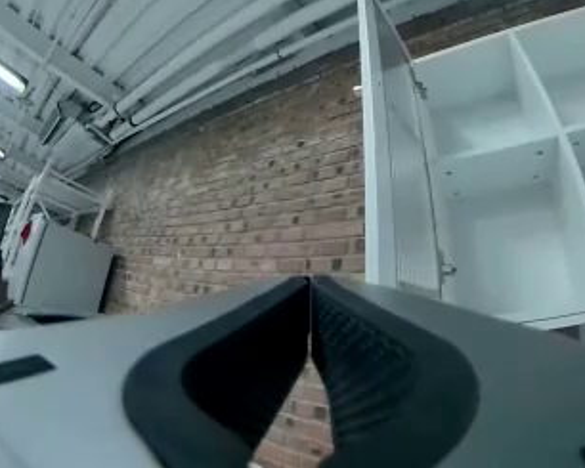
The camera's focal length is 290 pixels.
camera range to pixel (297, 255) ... 110.2 centimeters.
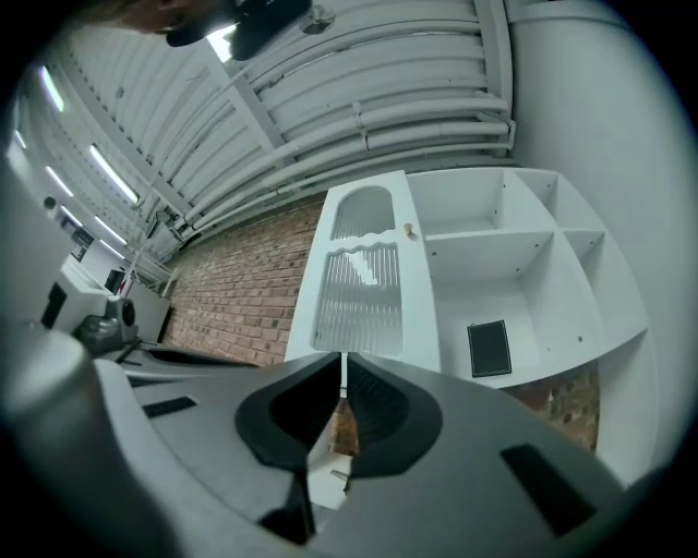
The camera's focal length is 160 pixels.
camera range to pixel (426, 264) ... 31.3 centimeters.
